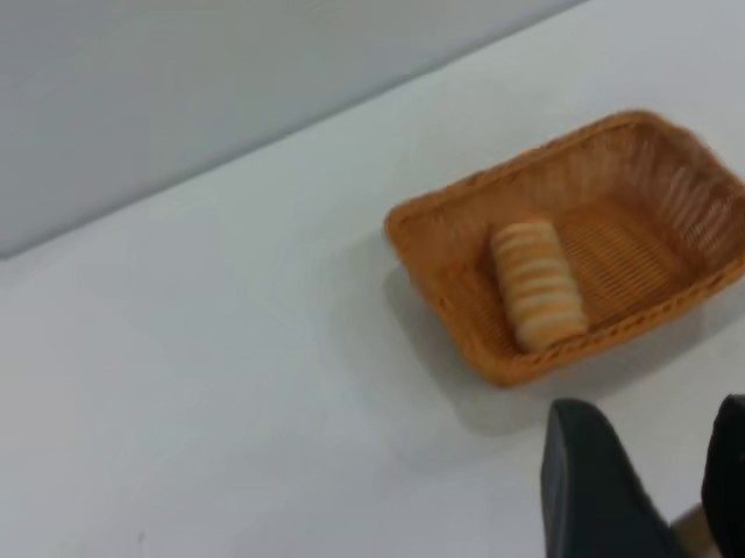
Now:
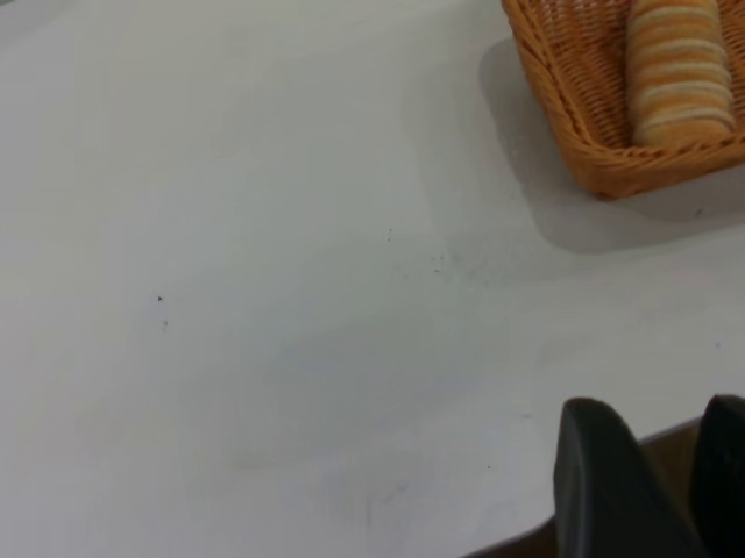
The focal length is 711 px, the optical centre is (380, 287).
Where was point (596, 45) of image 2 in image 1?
[471, 266]
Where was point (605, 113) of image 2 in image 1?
[491, 319]
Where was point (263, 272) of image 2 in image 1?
[231, 497]
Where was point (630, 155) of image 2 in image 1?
[517, 362]
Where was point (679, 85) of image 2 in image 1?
[540, 296]
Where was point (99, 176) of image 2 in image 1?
[66, 432]
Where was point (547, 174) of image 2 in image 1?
[456, 374]
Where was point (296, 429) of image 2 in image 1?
out of view
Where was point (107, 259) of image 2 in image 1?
[84, 510]
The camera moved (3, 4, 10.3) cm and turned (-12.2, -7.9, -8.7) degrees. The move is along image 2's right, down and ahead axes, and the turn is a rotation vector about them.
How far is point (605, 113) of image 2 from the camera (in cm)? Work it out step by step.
In image 1: (491, 319)
Lens distortion: small
With the camera's turn undone = (491, 319) rotated by (12.2, 7.9, 8.7) degrees = (601, 190)
Parallax in y = 190 − 113 = 77 px
Pixels from centre = 190 − 287 = -97 px
Depth = (focal length × move down − pixels from centre × move ahead) ÷ parallax = (711 × 4 − (-97) × 10.3) ÷ 77 = (2844 − (-999.1)) ÷ 77 = 3843.1 ÷ 77 = 49.9 cm
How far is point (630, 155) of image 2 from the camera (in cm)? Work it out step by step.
In image 1: (517, 362)
Lens distortion: small
With the camera's turn undone = (517, 362) rotated by (12.2, 7.9, 8.7) degrees = (620, 239)
Parallax in y = 239 − 155 = 84 px
Pixels from centre = 239 − 287 = -48 px
Depth = (focal length × move down − pixels from centre × move ahead) ÷ parallax = (711 × 4 − (-48) × 10.3) ÷ 84 = (2844 − (-494.4)) ÷ 84 = 3338.4 ÷ 84 = 39.7 cm
